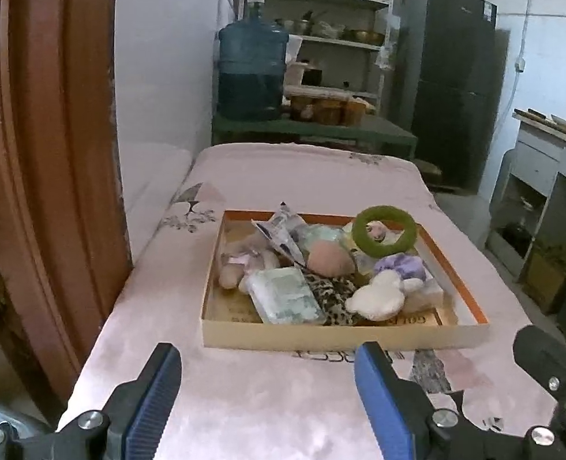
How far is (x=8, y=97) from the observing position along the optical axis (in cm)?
22.0

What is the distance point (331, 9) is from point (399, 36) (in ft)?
1.74

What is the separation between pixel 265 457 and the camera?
21.7cm

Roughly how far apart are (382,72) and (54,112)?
2.35 metres

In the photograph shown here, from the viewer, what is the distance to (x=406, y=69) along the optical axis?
2.20 meters

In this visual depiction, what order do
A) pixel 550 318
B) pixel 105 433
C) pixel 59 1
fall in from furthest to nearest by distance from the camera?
pixel 550 318 → pixel 59 1 → pixel 105 433

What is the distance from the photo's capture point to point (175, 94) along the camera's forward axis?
617mm

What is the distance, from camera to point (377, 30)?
2259 mm

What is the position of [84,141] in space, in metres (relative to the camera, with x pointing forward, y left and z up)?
(0.280, 0.179, 0.084)

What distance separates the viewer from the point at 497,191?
1.74m

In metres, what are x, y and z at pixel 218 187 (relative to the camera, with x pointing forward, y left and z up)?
(0.652, 0.120, 0.079)

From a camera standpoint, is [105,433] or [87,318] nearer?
[105,433]

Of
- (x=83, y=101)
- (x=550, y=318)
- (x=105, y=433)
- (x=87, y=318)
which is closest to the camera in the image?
(x=105, y=433)

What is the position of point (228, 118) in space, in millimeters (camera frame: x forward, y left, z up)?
(1316, 206, 433)

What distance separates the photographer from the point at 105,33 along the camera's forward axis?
27.4cm

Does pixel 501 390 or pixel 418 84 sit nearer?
pixel 501 390

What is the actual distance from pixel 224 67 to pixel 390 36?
1534 millimetres

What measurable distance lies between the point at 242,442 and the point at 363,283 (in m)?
0.22

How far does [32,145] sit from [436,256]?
49.1cm

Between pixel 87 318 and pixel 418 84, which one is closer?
pixel 87 318

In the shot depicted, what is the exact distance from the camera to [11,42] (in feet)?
0.67

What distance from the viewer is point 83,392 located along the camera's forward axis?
0.24m

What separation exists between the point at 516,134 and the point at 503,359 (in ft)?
7.73
